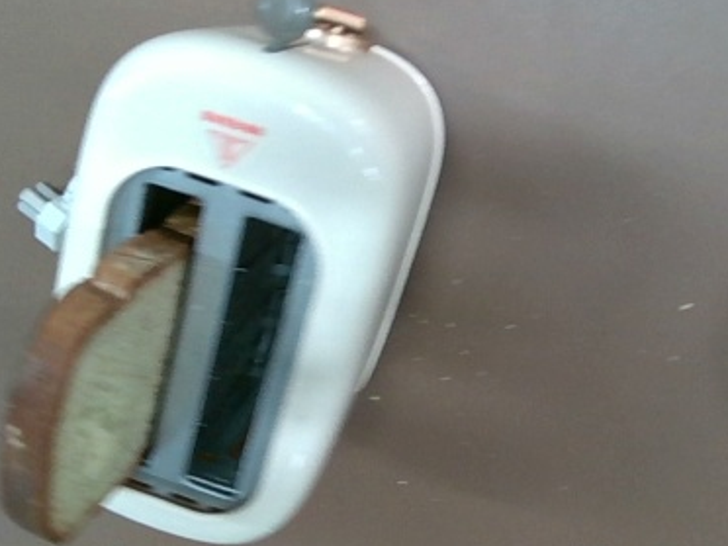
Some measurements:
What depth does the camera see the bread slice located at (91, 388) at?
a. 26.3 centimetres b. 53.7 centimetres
a
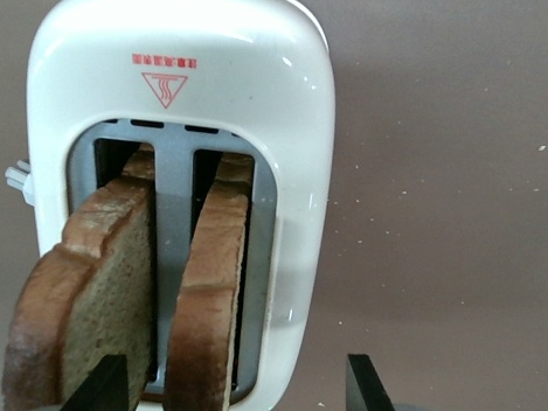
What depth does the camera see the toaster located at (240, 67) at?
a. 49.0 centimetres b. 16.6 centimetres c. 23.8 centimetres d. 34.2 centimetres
b
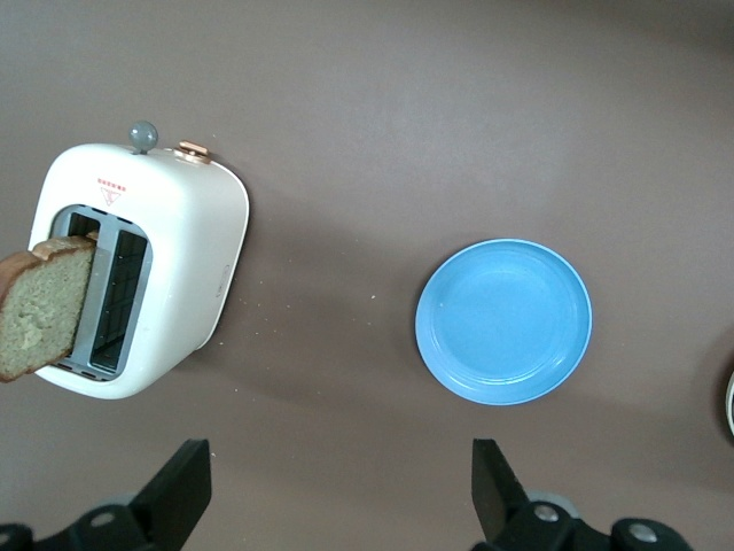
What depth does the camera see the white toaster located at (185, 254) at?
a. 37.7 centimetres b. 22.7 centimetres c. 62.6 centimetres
a
